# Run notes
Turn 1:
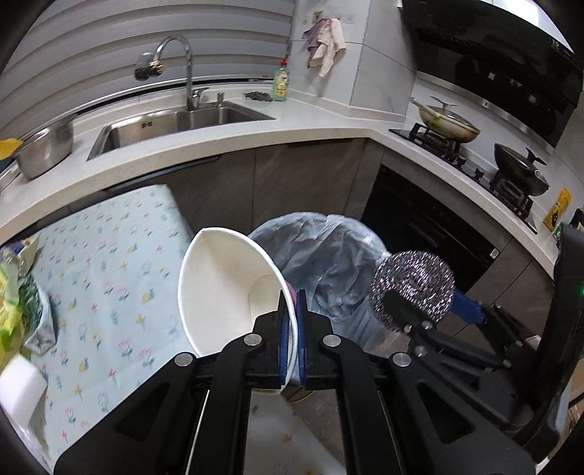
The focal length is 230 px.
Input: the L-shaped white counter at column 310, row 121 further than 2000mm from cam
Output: No.
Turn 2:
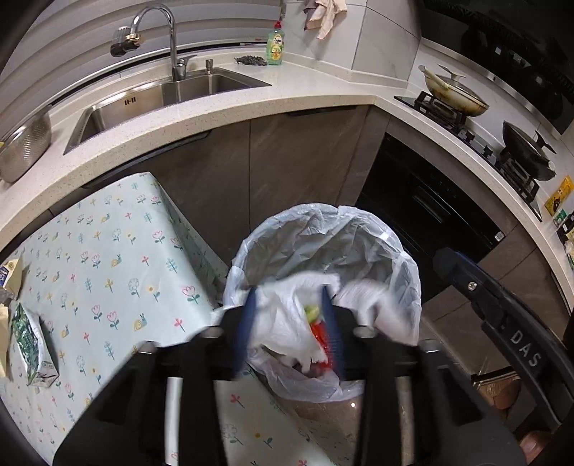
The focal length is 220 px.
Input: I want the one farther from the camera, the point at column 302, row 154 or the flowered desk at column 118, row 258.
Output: Depth comparison of the point at column 302, row 154 and the flowered desk at column 118, row 258: the farther is the point at column 302, row 154.
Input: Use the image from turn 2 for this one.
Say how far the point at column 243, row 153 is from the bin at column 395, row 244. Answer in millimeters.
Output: The direct distance between the point at column 243, row 153 and the bin at column 395, row 244 works out to 416mm.
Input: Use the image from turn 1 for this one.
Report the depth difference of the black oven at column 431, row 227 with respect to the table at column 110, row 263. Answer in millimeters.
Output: The front-to-back separation from the table at column 110, row 263 back to the black oven at column 431, row 227 is 496mm.
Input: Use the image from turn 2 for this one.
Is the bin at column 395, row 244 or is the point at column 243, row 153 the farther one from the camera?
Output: Of the pair the bin at column 395, row 244 and the point at column 243, row 153, the one farther out is the point at column 243, row 153.
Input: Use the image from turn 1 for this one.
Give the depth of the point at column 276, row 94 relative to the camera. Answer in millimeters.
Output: The depth of the point at column 276, row 94 is 907mm.
